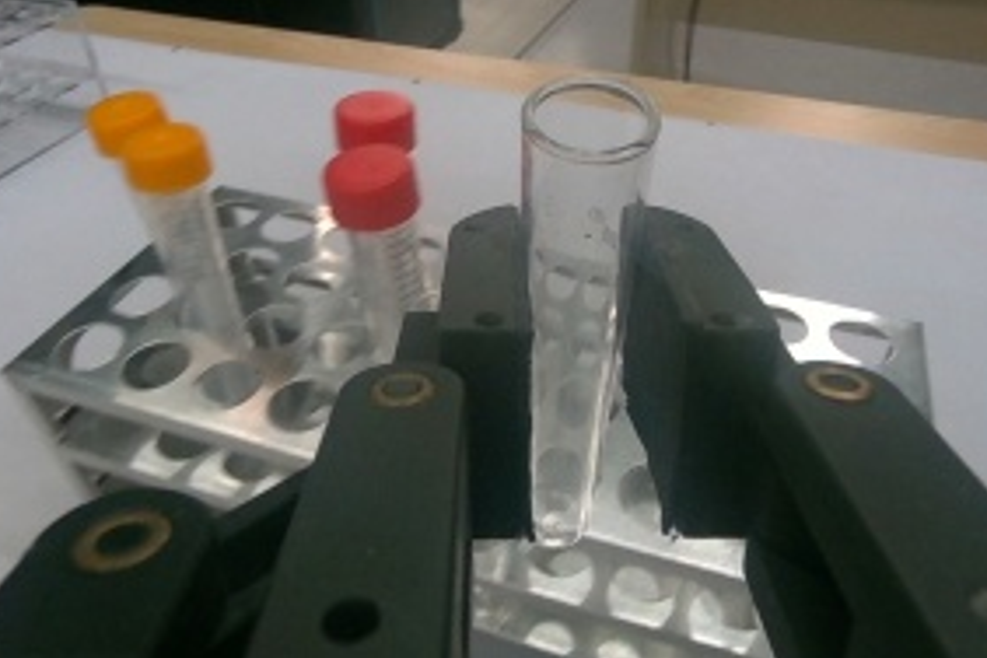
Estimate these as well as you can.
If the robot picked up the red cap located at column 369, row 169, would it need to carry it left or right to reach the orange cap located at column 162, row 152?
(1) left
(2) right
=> 1
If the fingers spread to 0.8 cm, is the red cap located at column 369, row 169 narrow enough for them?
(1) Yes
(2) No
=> 2
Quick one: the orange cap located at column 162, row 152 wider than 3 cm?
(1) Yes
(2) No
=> 2
